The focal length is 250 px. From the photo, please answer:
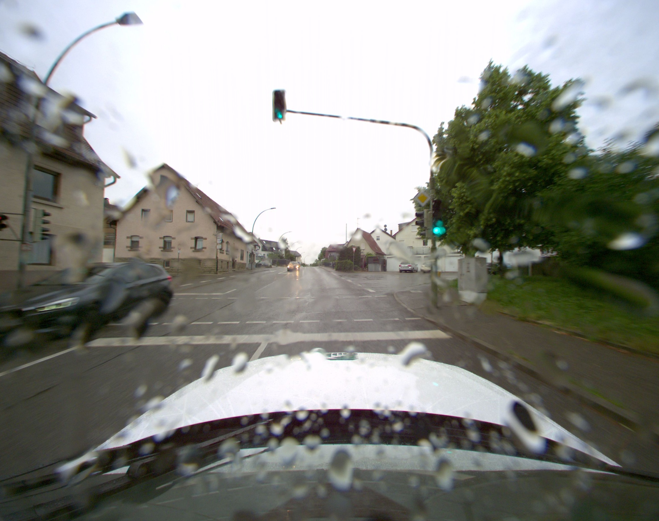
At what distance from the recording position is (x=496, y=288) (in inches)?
318

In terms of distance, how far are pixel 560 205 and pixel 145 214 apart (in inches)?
1347

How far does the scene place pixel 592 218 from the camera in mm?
5658

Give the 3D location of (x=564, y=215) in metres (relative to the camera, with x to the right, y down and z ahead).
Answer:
(6.34, -1.19, 6.78)

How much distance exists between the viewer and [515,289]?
332 inches

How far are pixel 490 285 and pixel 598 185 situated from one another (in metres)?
4.11

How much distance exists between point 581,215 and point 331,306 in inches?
275

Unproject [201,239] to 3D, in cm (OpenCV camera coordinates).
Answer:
(-1704, -244, 3179)

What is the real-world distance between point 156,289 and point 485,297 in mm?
10416

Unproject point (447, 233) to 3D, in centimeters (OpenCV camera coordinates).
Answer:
(568, -124, 1233)

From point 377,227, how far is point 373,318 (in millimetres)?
67721

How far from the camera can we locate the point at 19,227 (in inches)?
348

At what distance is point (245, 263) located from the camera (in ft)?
128

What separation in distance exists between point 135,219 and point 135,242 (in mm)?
3799

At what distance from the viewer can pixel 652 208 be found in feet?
11.7

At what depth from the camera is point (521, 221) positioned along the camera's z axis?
29.9ft

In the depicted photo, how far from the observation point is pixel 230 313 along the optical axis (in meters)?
7.30

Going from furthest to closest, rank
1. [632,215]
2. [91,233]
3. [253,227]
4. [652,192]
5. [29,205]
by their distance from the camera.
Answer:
[253,227], [91,233], [29,205], [632,215], [652,192]

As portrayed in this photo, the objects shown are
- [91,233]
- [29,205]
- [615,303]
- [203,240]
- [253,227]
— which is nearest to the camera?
[615,303]

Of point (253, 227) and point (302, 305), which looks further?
point (253, 227)

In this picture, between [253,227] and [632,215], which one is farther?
[253,227]

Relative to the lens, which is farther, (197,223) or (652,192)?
(197,223)

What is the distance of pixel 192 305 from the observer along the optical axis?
8.73 m
